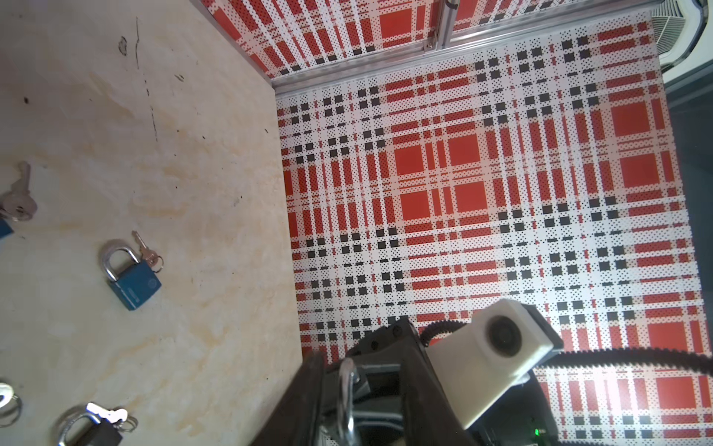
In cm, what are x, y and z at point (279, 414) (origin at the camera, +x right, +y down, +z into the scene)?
(-2.1, 4.6, 6.3)

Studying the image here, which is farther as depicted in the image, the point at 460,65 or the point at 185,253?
the point at 460,65

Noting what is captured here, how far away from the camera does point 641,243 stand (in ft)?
1.902

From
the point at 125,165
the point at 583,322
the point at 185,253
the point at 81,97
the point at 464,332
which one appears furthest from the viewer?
the point at 583,322

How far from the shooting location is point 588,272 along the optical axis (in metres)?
0.597

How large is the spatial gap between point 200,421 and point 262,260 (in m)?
0.250

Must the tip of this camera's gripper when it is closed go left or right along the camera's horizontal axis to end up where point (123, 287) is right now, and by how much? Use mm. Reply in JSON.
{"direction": "left", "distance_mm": 238}

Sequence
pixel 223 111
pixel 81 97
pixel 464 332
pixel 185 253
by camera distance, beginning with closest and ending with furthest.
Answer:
pixel 464 332
pixel 81 97
pixel 185 253
pixel 223 111

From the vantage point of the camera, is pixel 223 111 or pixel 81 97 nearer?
pixel 81 97

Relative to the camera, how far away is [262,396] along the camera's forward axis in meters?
0.461

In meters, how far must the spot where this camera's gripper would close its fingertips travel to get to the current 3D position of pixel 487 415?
0.176

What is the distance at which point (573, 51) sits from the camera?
61.0cm

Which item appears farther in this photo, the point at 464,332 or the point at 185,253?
the point at 185,253

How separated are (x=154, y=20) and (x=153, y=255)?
29.6cm

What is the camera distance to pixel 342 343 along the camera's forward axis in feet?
2.284

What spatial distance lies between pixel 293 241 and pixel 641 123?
2.958 ft

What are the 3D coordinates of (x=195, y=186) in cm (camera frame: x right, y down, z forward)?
(-24.6, -4.7, 37.0)

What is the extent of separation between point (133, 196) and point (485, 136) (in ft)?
2.280

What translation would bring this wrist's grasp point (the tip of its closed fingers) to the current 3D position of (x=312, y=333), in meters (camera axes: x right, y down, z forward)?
(-0.138, 0.247, 0.615)

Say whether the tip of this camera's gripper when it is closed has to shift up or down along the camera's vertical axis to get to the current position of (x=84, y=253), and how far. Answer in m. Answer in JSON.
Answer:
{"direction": "up", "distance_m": 0.022}

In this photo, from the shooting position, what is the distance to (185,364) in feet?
1.051

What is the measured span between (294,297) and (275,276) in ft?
0.338

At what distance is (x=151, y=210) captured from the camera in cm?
30.1

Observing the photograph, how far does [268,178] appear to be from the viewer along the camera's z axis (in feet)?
1.896

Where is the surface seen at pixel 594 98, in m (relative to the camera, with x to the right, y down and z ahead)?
(0.558, -0.274, 0.601)

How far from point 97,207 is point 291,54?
54.0 cm

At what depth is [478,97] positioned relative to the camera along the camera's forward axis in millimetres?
643
